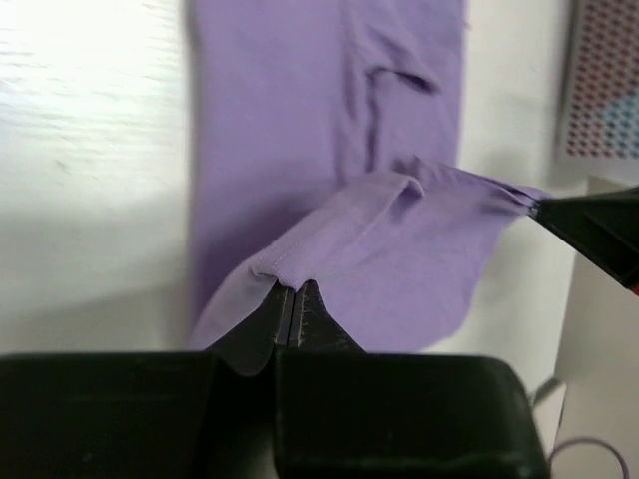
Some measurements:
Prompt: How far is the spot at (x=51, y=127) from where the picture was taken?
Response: 6.3in

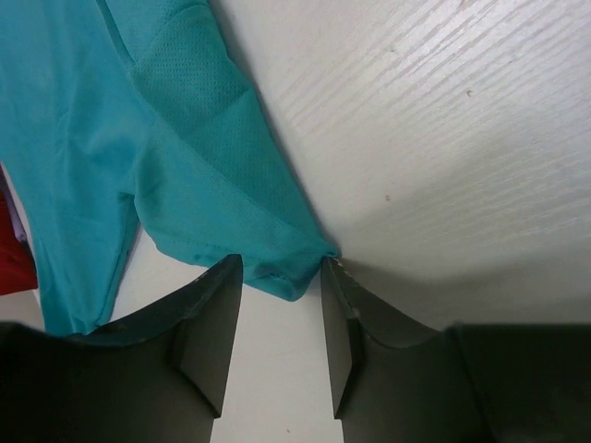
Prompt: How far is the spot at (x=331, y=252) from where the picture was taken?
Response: 5.7in

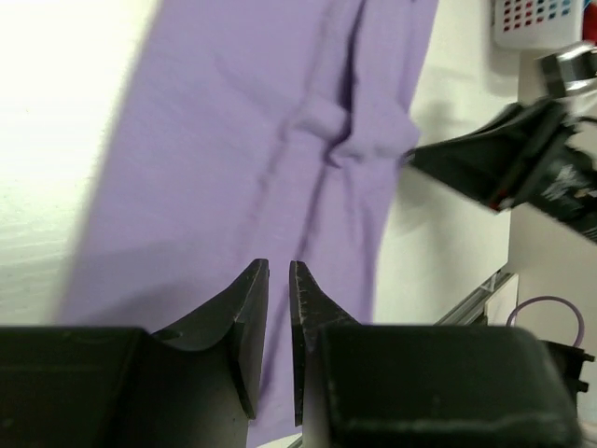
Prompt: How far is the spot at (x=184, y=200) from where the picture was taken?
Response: 7.8in

